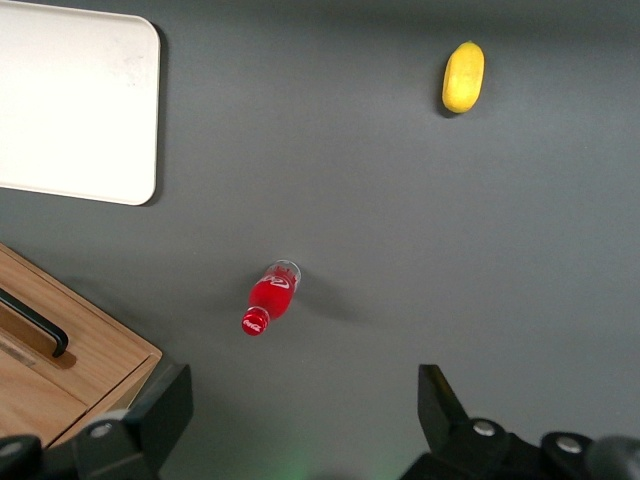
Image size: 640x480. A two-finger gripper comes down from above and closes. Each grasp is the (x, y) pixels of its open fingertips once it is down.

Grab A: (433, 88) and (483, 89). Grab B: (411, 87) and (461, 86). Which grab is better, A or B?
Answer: A

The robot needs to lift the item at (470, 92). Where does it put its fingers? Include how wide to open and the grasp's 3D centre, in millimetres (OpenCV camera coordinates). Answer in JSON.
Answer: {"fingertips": [[435, 77], [483, 82]], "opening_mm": 66, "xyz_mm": [186, -221, 528]}

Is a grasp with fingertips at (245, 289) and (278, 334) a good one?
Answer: Yes

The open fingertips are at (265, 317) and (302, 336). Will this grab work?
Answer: No

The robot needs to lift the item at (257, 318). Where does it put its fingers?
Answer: [[241, 304], [277, 325]]

